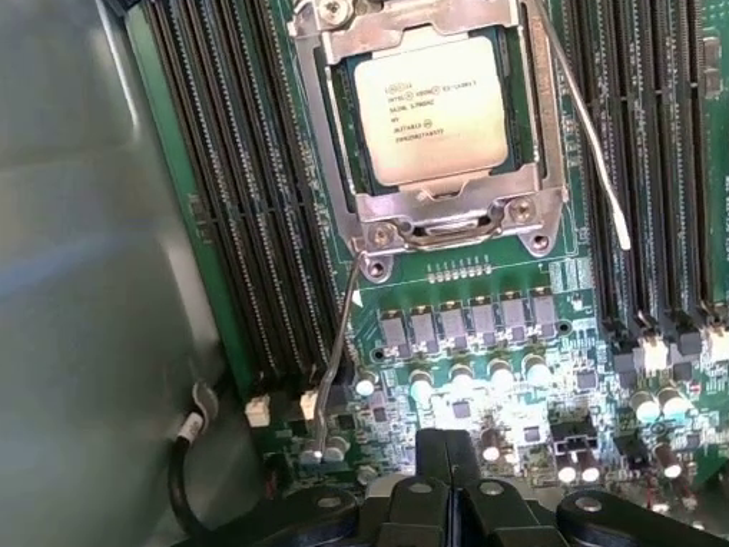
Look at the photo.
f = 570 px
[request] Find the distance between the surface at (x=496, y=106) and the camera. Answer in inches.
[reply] 6.6 inches
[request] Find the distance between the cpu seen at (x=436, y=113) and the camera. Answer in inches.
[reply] 6.7 inches
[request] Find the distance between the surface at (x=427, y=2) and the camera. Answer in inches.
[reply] 6.5 inches
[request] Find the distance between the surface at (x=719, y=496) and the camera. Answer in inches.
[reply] 7.7 inches
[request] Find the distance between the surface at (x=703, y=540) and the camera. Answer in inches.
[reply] 3.3 inches
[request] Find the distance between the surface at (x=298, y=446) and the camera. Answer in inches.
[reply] 8.8 inches
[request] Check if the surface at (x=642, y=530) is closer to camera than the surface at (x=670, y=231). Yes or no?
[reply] yes
